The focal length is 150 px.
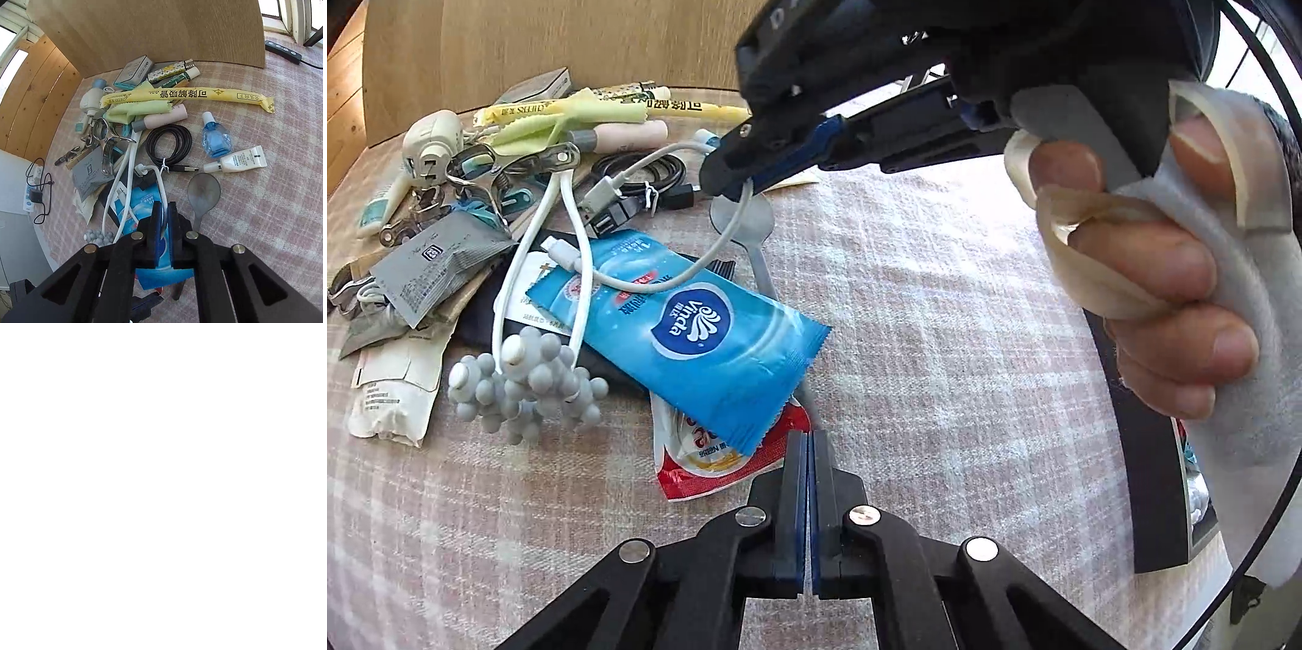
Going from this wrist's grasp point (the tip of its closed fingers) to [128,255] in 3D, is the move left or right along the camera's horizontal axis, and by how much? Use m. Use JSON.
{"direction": "left", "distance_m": 0.019}

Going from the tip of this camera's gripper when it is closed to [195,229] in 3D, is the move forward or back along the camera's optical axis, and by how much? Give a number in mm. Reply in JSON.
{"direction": "forward", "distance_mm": 22}

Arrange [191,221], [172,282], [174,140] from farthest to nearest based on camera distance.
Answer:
1. [174,140]
2. [191,221]
3. [172,282]

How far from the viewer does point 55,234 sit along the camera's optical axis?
30.2 centimetres

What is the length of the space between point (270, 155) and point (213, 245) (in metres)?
0.12

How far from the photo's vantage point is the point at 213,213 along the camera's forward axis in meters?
0.15

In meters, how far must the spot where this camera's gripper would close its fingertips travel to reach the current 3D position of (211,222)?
0.06

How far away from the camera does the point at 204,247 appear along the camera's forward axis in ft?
0.22

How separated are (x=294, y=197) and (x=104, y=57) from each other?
1.487 ft

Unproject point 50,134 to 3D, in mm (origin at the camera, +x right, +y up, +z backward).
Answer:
(-398, 100, -433)

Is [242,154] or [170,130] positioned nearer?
[242,154]

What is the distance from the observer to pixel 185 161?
0.589 ft

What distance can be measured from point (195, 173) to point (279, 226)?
4.43 inches

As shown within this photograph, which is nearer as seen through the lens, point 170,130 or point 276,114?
point 276,114

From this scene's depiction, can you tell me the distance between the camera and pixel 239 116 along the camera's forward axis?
15.9 centimetres

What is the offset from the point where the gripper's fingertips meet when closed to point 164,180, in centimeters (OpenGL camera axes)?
(0.0, 1.7, -5.8)

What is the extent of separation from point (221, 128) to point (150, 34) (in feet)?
0.67

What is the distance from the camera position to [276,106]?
137mm

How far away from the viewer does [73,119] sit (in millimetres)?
384

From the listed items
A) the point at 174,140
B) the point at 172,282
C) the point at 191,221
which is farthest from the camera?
the point at 174,140

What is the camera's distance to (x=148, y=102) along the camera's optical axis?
0.18m

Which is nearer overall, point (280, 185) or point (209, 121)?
point (280, 185)

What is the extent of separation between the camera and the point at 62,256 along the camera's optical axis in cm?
26.9

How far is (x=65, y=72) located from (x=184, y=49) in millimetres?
453

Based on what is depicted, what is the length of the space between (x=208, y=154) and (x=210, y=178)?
0.03 metres

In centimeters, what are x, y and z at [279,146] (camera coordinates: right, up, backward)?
(12.7, 1.8, -12.8)

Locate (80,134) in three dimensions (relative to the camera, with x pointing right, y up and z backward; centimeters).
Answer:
(-19.2, 6.4, -32.5)
